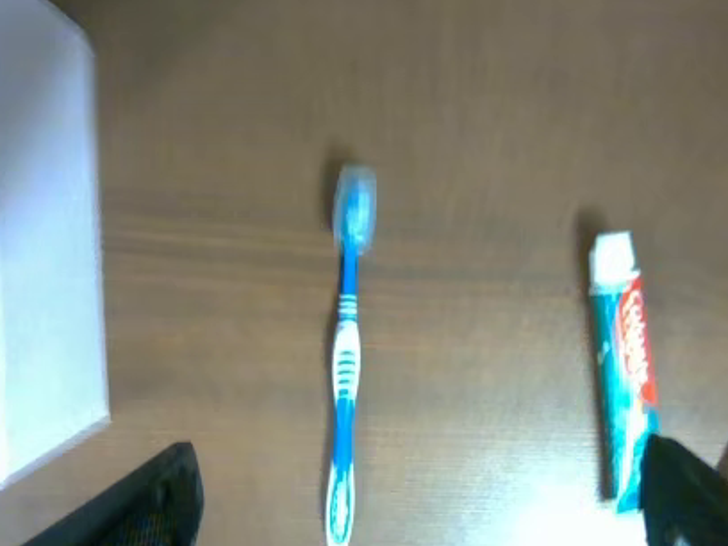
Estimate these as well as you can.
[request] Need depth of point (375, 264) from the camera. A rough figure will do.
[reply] It's 30 cm away.
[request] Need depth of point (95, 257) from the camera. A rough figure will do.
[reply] It's 29 cm away.
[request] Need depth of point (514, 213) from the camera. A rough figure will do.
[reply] It's 30 cm away.
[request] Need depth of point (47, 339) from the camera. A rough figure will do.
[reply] It's 24 cm away.
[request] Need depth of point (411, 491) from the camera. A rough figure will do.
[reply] It's 30 cm away.
